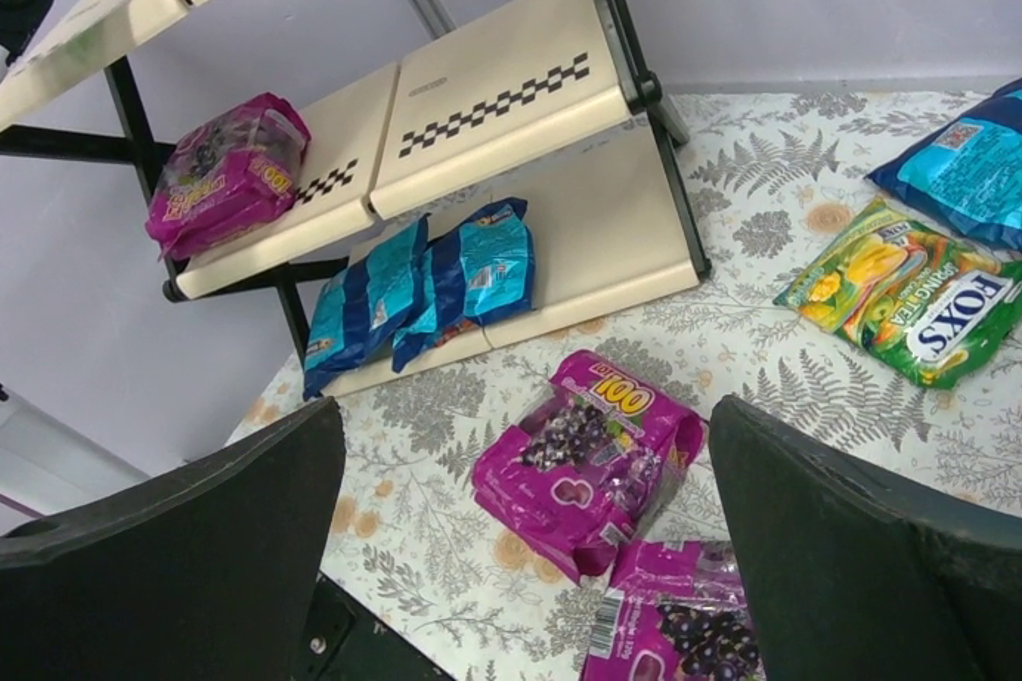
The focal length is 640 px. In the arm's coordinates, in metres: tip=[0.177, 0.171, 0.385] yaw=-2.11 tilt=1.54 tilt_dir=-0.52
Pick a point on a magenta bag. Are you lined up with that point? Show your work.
Magenta bag: pixel (576, 474)
Spot straight below the gripper: below the picture
Error right in the picture ≈ -0.118 m
Error up in the picture ≈ 0.148 m
Picture right, in the arm's axes = (cos(yaw), sin(yaw)) = (cos(-2.11), sin(-2.11)) = (-0.513, -0.858)
Picture up, in the arm's axes = (-sin(yaw), cos(yaw)) = (0.858, -0.513)
Move = error right · picture right + error up · picture up = -0.118 · (-0.513, -0.858) + 0.148 · (0.858, -0.513) = (0.188, 0.025) m
Target = tip + move = (0.177, 0.171) + (0.188, 0.025) = (0.365, 0.196) m
Distance to move = √(0.188² + 0.025²) = 0.190 m
Lined up (within 0.02 m)? 0.190 ≥ 0.02, so no
